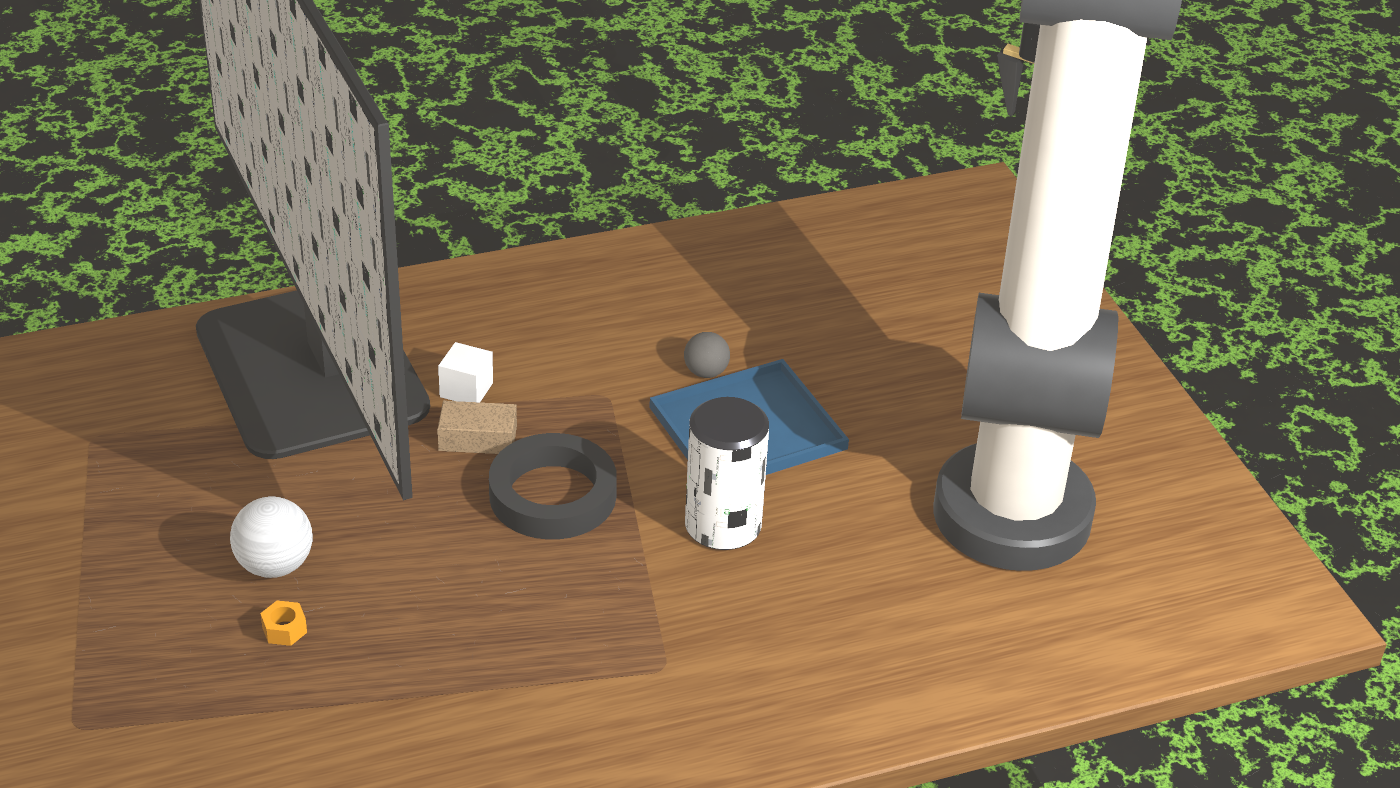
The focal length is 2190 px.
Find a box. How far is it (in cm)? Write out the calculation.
Location: (476, 427)
Edge pixels: (438, 425), (515, 429)
Size in the image = sqrt((515 - 438)^2 + (429 - 425)^2) = 77 px
Physical size: about 6.8 cm
Distance = focal length * physical size / size in the image = 2190 * 6.8 / 77 = 193.4 cm
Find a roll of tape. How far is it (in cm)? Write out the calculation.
Location: (552, 515)
Edge pixels: (489, 486), (616, 486)
Size in the image = 616 - 489 = 127 px
Physical size: about 10.9 cm
Distance = focal length * physical size / size in the image = 2190 * 10.9 / 127 = 188.0 cm
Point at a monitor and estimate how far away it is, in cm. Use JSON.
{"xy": [321, 236], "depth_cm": 181.5}
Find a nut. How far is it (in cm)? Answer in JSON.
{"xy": [282, 615], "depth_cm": 178.1}
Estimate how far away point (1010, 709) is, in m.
1.74
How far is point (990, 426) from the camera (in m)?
1.82
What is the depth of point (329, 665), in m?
1.75
